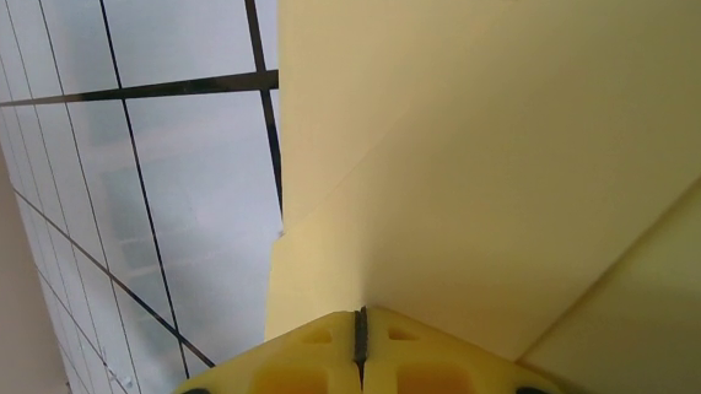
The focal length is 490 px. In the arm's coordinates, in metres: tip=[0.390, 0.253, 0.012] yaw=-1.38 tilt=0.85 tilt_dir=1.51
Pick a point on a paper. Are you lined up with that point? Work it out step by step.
Paper: pixel (596, 101)
Where the gripper would land if lowered vertically: (374, 330)
Offset right in the image ~ 0.037 m
Offset up in the image ~ 0.050 m
Image right, in the arm's axes = (cos(yaw), sin(yaw)) = (cos(-1.38), sin(-1.38)) = (0.190, -0.982)
Image up, in the arm's axes = (-sin(yaw), cos(yaw)) = (0.982, 0.190)
Move = offset right * image right + offset up * image up = 0.037 * (0.190, -0.982) + 0.050 * (0.982, 0.190) = (0.056, -0.027) m
Goal = tip + move = (0.390, 0.253) + (0.056, -0.027) = (0.446, 0.226) m
Distance to move = sqrt(0.056**2 + (-0.027)**2) = 0.062 m
Lined up (within 0.02 m)? 0.062 >= 0.02, so no
